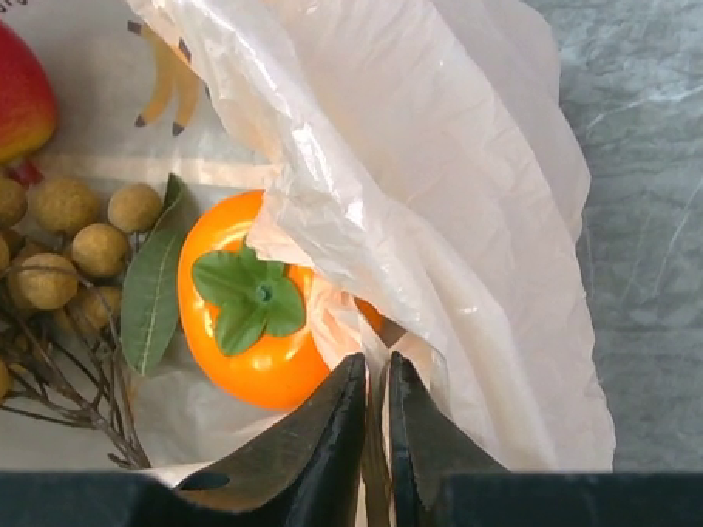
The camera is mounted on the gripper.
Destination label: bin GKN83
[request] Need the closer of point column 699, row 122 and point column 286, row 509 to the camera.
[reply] Point column 286, row 509
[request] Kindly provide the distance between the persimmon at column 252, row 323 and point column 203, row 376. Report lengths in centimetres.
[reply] 8.1 cm
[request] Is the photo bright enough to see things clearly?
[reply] Yes, it's well lit
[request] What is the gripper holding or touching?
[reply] The gripper is pinching part of the pale plastic bag.
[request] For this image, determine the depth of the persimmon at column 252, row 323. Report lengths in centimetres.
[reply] 22.1 cm
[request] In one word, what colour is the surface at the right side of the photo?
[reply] Grey
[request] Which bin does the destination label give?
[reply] Bin GKN83
